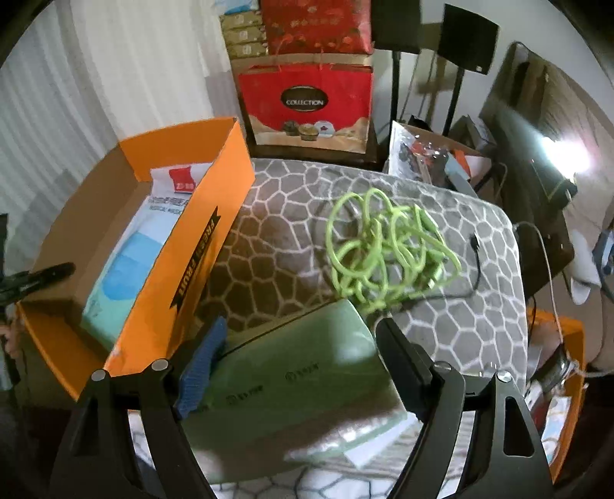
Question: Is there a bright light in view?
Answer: Yes, at the upper right

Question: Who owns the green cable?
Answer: Can't tell from the photo

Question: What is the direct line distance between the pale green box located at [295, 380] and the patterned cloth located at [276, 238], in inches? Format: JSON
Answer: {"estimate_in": 6.7}

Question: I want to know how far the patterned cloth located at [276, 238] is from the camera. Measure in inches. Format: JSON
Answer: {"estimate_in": 9.7}

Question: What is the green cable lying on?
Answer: The grey patterned tabletop covering

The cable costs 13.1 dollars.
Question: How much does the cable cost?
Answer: The cable costs 13.1 dollars.

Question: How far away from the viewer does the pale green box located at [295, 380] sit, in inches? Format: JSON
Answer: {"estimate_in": 3.8}

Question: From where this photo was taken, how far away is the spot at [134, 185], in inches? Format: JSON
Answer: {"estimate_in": 12.5}

